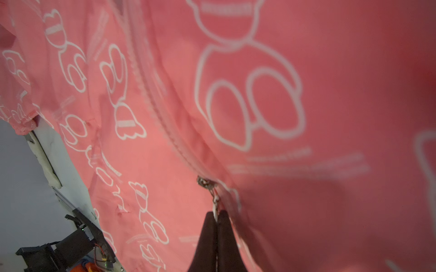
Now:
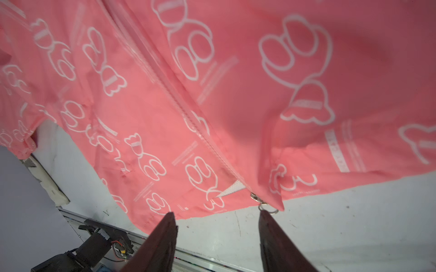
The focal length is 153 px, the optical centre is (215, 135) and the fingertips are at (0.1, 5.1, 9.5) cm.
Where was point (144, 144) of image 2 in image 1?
[150, 203]
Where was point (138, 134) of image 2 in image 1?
[146, 188]
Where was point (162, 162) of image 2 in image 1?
[166, 231]
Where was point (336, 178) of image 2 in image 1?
out of view
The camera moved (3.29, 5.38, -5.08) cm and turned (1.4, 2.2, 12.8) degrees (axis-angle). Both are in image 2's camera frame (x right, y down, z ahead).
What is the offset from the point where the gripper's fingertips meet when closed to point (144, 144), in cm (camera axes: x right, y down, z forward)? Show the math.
In image 1: (150, 203)
Lens distortion: small
Without the rotation = (150, 203) rotated by (-1.4, -2.2, -12.8) degrees = (160, 222)
Shift in y = 222 - 144 = 78 px
Pixels from centre = 222 - 135 = 87 px
Depth = (focal length * move down - pixels from centre * move ahead) / shift = (153 * 5.38 - 87 * (-5.08)) / 78 = (823.14 - (-441.96)) / 78 = 1265.1 / 78 = 16.2 cm
Right of the camera = (x - centre x) * depth / focal length = (144 - 215) * 16.2 / 153 = -7.5 cm
Down from the camera = (y - centre y) * depth / focal length = (144 - 135) * 16.2 / 153 = 1.0 cm
Offset = (right, down, depth) - fingertips = (-7.5, 1.0, 16.2) - (0.1, 5.1, 9.5) = (-7.6, -4.1, 6.7) cm
Between the fingers? no
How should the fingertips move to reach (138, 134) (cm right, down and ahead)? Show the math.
In image 1: (146, 188)
Lens distortion: small
Without the rotation = (146, 188) rotated by (-1.4, -2.2, -12.8) degrees = (152, 208)
Shift in y = 208 - 134 = 74 px
Pixels from centre = 208 - 135 = 73 px
Depth = (focal length * move down - pixels from centre * move ahead) / shift = (153 * 5.38 - 73 * (-5.08)) / 74 = (823.14 - (-370.84)) / 74 = 1193.98 / 74 = 16.1 cm
Right of the camera = (x - centre x) * depth / focal length = (138 - 215) * 16.1 / 153 = -8.1 cm
Down from the camera = (y - centre y) * depth / focal length = (134 - 135) * 16.1 / 153 = -0.1 cm
Offset = (right, down, depth) - fingertips = (-8.1, -0.1, 16.1) - (0.1, 5.1, 9.5) = (-8.2, -5.2, 6.6) cm
Between the fingers? no
